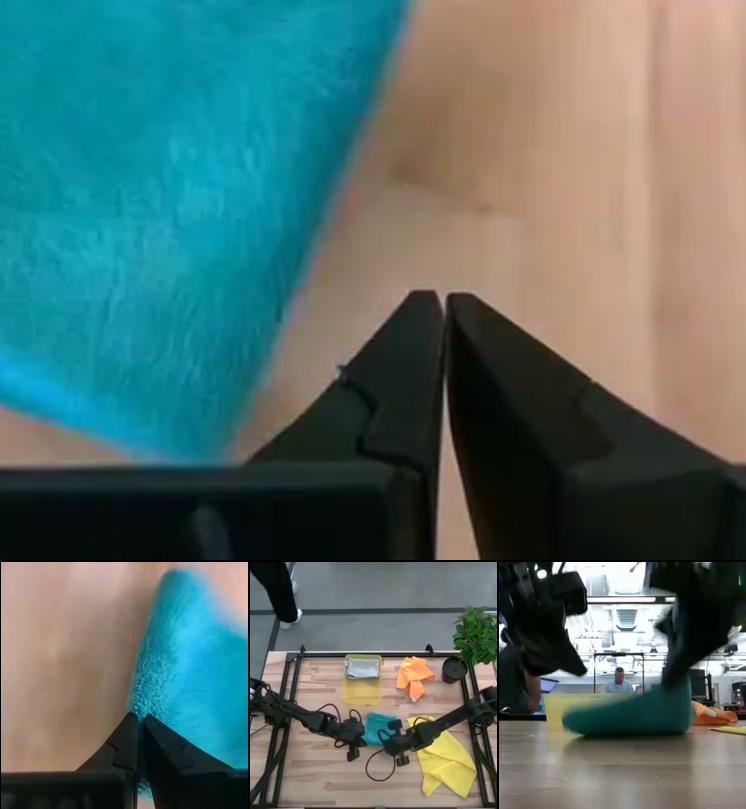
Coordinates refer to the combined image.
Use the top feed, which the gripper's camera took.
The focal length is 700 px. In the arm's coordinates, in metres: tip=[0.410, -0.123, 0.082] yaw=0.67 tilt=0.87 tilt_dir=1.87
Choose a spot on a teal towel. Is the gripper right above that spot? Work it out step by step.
Teal towel: pixel (7, 85)
Where the gripper would land: (315, 393)
Gap right in the picture ~ -0.078 m
Gap up in the picture ~ 0.061 m
Picture right, in the arm's axes = (cos(yaw), sin(yaw)) = (cos(0.67), sin(0.67)) = (0.784, 0.621)
Picture up, in the arm's axes = (-sin(yaw), cos(yaw)) = (-0.621, 0.784)
Move = gap right * picture right + gap up * picture up = -0.078 * (0.784, 0.621) + 0.061 * (-0.621, 0.784) = (-0.099, -0.001) m
Target = tip + move = (0.410, -0.123) + (-0.099, -0.001) = (0.311, -0.124) m
Distance to move = sqrt((-0.099)**2 + (-0.001)**2) = 0.099 m
Lined up (within 0.02 m)? 0.099 >= 0.02, so no
